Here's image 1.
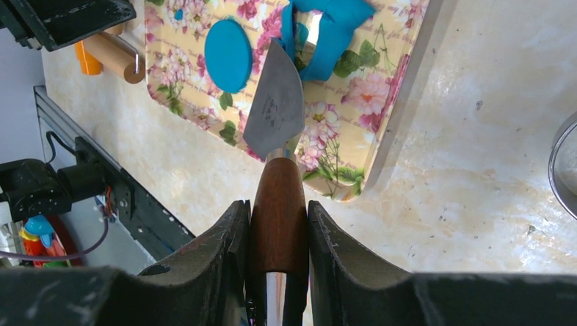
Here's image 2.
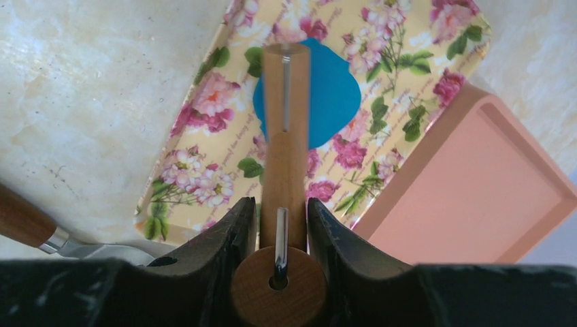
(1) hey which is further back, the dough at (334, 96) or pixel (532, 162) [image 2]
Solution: Pixel (532, 162).
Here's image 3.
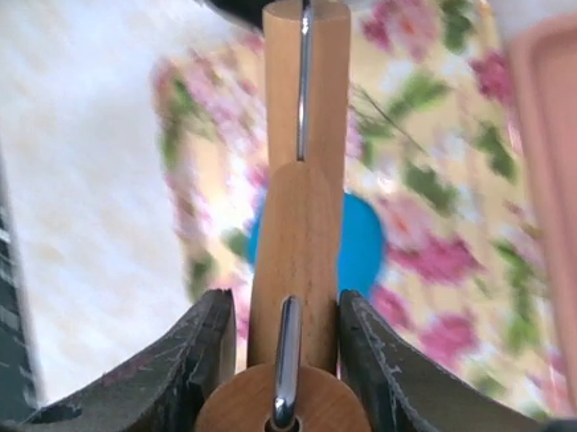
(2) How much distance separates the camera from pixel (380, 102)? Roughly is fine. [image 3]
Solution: 352 mm.
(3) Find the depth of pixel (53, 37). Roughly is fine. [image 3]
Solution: 407 mm.
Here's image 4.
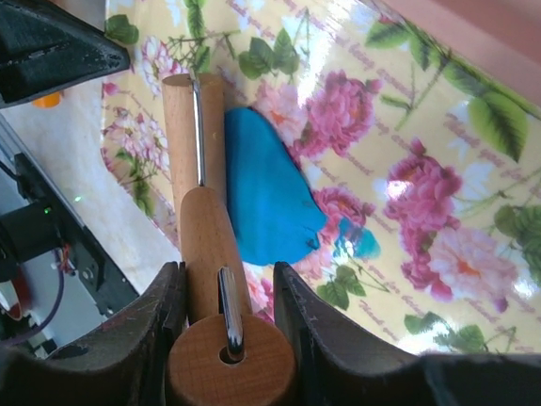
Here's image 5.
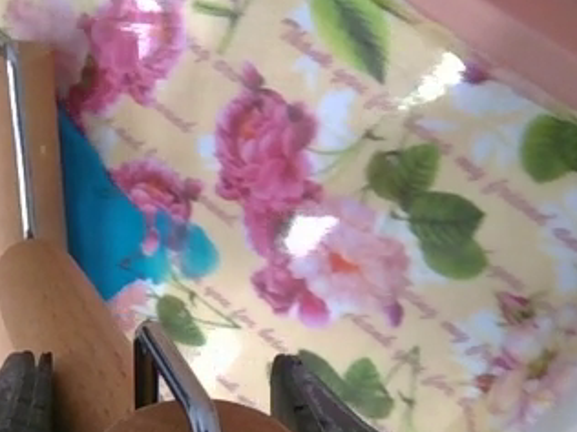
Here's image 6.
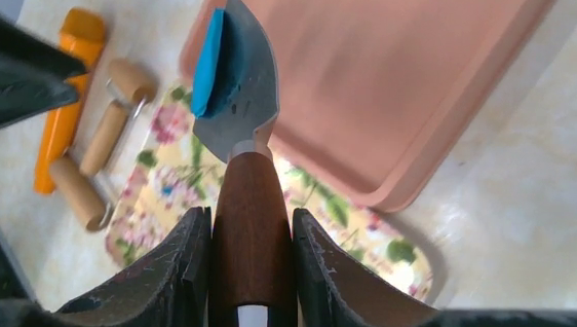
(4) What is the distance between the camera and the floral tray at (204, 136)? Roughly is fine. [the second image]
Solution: 231 mm.
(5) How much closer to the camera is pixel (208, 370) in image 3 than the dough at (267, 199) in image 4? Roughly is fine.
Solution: 128 mm.
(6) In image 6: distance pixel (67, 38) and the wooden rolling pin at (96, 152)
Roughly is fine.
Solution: 130 mm.
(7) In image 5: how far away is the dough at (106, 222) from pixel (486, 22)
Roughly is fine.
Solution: 138 mm.
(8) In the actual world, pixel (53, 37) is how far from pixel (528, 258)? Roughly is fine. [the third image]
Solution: 350 mm.
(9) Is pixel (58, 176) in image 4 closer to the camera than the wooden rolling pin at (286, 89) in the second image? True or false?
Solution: False.
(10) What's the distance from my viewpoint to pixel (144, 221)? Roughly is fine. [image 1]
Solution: 522 mm.
